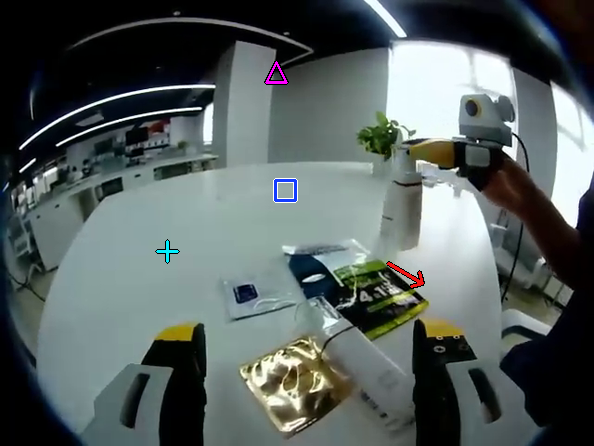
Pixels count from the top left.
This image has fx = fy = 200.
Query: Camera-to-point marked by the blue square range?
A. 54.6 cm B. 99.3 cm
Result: A.
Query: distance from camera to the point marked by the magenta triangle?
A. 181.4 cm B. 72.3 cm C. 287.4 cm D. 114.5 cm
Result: C.
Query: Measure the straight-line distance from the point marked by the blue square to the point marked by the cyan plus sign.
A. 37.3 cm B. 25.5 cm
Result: A.
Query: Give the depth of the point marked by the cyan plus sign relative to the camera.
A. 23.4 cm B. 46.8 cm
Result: A.
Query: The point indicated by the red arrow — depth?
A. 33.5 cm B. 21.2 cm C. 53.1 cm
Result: B.
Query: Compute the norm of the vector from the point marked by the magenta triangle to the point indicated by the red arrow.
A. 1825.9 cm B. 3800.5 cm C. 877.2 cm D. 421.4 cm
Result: D.
